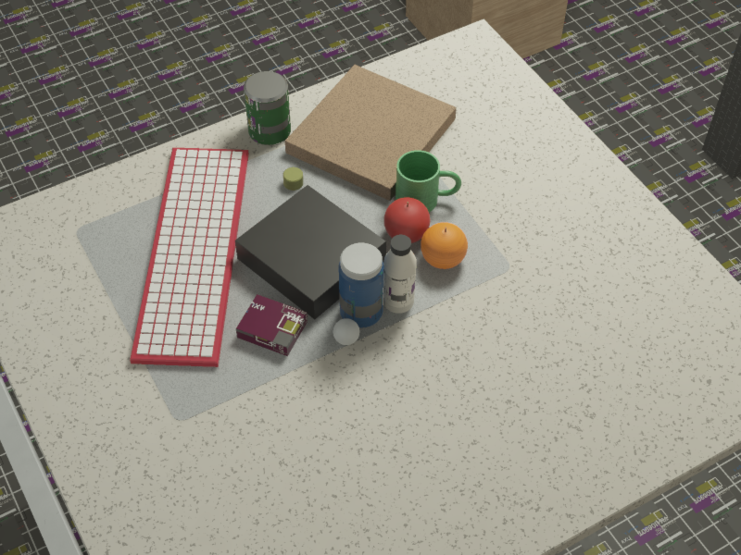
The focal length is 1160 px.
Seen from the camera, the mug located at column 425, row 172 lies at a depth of 191 cm.
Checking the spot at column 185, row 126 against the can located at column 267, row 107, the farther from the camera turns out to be the spot at column 185, row 126.
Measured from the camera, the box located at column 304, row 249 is 179 cm away.
